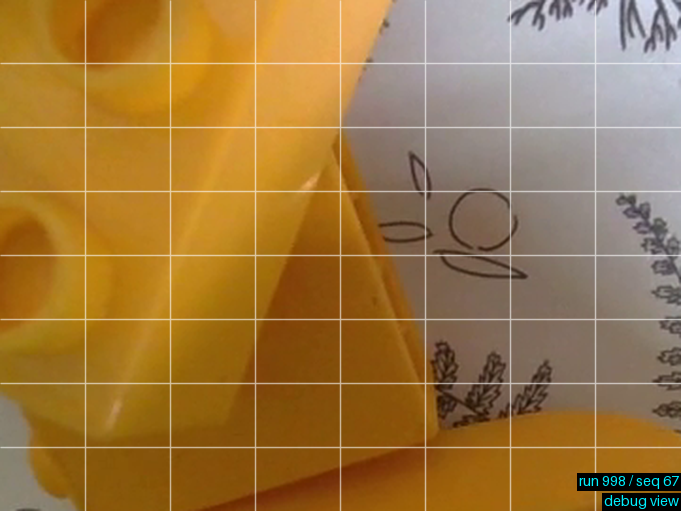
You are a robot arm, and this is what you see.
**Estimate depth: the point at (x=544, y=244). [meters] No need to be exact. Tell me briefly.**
The camera is 0.08 m from the point at (x=544, y=244).

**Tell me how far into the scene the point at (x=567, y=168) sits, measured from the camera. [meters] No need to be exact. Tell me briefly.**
Its depth is about 0.08 m.

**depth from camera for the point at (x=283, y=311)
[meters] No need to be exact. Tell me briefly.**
Roughly 0.07 m from the viewpoint.

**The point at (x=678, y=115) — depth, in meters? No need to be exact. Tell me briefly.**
Depth: 0.08 m.

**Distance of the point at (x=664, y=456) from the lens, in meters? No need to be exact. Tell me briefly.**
Roughly 0.07 m from the viewpoint.

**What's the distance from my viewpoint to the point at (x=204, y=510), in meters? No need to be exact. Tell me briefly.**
The camera is 0.08 m from the point at (x=204, y=510).

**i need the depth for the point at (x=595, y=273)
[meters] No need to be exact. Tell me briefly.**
Roughly 0.08 m.

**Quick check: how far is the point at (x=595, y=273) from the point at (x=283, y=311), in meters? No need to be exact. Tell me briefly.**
Estimated: 0.04 m.

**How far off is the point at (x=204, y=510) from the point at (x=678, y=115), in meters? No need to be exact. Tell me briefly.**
They're about 0.06 m apart.

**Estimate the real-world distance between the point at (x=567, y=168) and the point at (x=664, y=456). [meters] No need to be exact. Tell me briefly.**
Roughly 0.03 m in a straight line.

